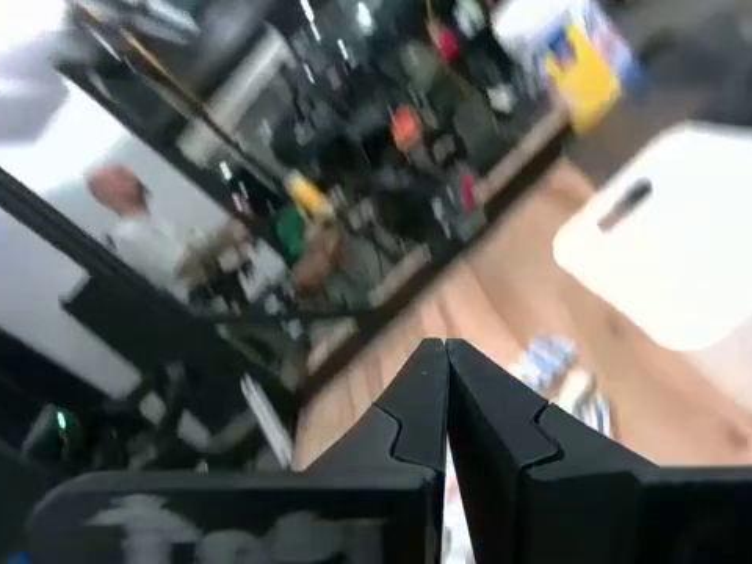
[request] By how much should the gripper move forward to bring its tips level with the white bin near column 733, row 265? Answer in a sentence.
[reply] Along the tool axis, the white bin near column 733, row 265 sits beyond the tool tip by 9.7 inches.
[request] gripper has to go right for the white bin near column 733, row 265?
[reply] Yes
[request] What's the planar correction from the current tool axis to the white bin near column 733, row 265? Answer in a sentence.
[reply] The sideways and vertical offset from the gripper's axis to the white bin near column 733, row 265 is 8.6 inches right and 2.3 inches down.
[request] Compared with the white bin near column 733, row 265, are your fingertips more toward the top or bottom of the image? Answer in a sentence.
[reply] The fingertips are nearer the bottom of the image than the white bin near column 733, row 265.
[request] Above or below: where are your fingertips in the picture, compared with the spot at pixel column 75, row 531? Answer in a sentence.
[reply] The fingertips appear above the spot at pixel column 75, row 531 in the picture.
